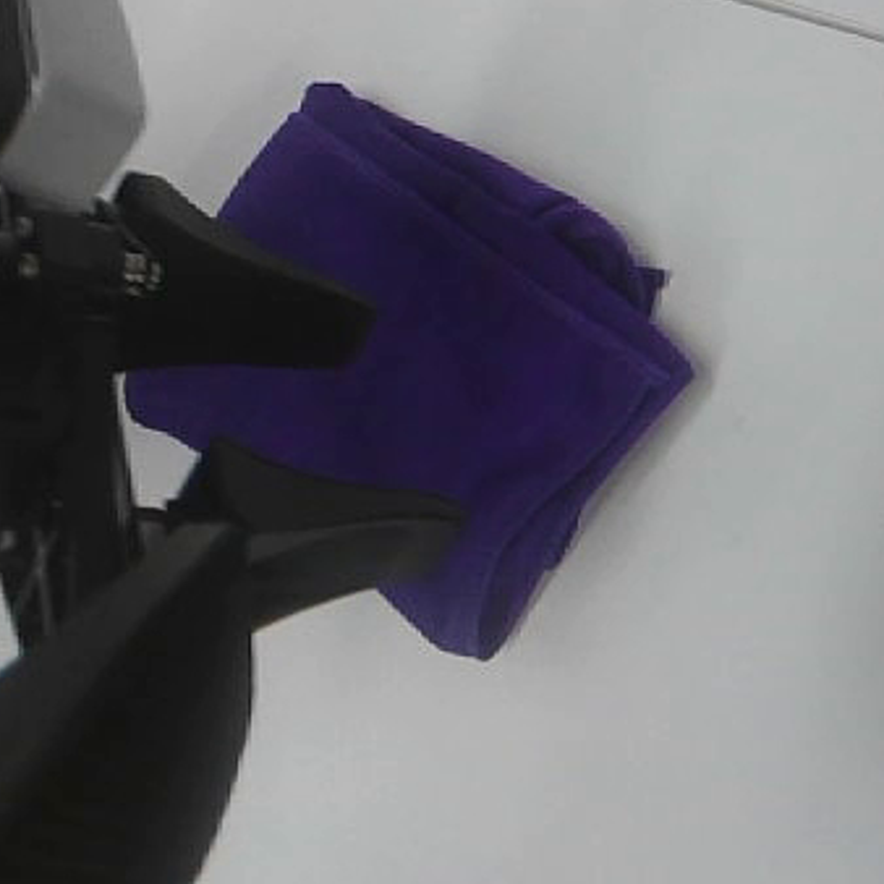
the towel at (485, 351) less than 100 millimeters from the end effector fingertips Answer: Nope
